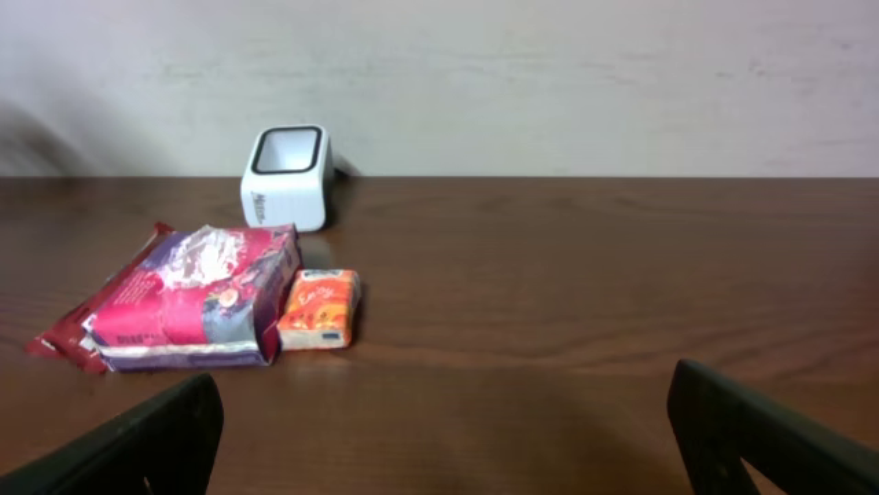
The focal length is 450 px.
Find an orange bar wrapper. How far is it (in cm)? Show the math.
Location: (324, 294)
Edge pixels: (286, 310), (353, 310)
Span in the image = 353 − 286 = 67 px
Real span ≈ 5.1 cm
Depth = focal length × real span ÷ span in the image = 450 × 5.1 ÷ 67 = 34.3 cm
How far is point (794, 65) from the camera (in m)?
0.504
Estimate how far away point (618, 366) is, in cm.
31.5
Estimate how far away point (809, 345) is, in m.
0.324
